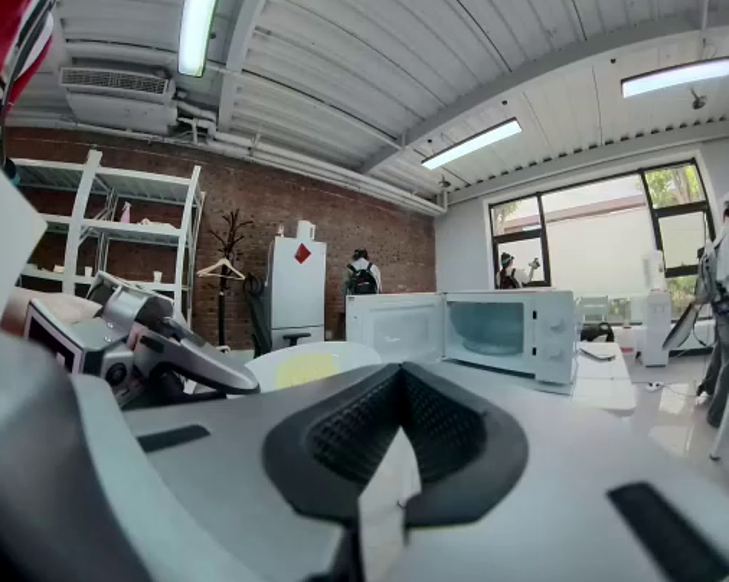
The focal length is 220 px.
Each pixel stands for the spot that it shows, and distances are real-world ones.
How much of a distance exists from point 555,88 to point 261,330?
297.1 cm

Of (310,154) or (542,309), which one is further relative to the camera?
(310,154)

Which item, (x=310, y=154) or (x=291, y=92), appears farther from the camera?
(x=310, y=154)

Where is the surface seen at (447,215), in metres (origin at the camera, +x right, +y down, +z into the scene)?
(1.501, -1.373, 3.604)

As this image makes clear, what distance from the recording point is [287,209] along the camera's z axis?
2416mm

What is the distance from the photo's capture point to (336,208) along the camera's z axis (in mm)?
2761

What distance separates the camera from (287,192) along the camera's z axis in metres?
2.399

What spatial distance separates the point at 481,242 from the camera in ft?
10.144

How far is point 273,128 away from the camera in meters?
2.000

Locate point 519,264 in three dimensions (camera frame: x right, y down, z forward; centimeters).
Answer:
(229.9, -34.2, 272.4)

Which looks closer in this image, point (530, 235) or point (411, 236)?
point (530, 235)

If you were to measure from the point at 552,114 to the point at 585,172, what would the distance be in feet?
3.563

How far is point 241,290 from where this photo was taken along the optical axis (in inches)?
88.58

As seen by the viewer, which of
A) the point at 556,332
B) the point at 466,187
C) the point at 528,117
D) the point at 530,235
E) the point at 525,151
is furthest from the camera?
the point at 466,187

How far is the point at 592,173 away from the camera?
1.574 m

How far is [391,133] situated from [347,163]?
0.883 meters

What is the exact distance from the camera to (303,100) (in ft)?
4.869

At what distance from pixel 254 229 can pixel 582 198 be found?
13.660 feet

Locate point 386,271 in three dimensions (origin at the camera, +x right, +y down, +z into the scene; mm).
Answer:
(333, -290, 3259)

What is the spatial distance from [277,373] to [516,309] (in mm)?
821

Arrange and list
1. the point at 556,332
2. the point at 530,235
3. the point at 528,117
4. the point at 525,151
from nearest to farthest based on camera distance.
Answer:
the point at 556,332, the point at 528,117, the point at 525,151, the point at 530,235

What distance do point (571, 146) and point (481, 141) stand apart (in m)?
1.486

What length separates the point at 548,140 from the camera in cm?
159.3
